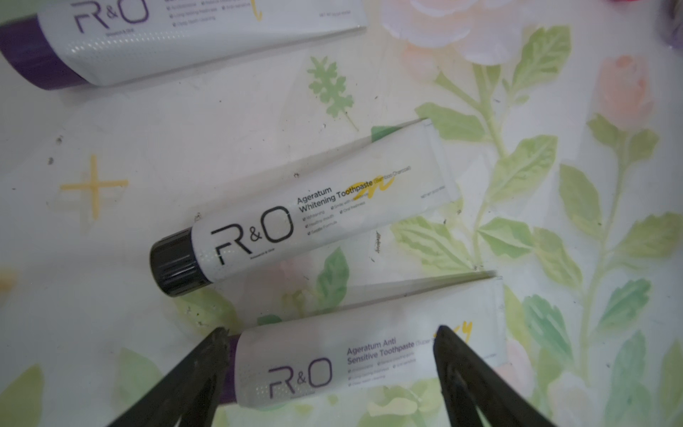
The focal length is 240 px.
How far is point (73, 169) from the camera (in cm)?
12.7
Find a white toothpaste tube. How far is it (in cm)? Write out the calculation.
Position in the image: (392, 180)
Opposite edges: (150, 266), (444, 158)
Size in the image = √((444 − 150)² + (266 − 158)²) = 313 px
Real size ≈ 15.8 cm
Distance from the camera = focal length × real size / size in the image = 240 × 15.8 / 313 = 12.1 cm
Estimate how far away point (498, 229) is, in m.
0.139
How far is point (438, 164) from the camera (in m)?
0.133
